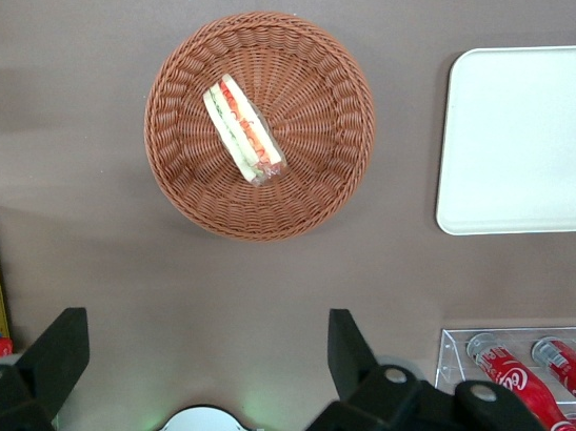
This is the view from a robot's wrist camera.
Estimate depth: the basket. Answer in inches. Close to 22.3 inches.
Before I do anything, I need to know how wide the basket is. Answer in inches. Looks like 11.4 inches.
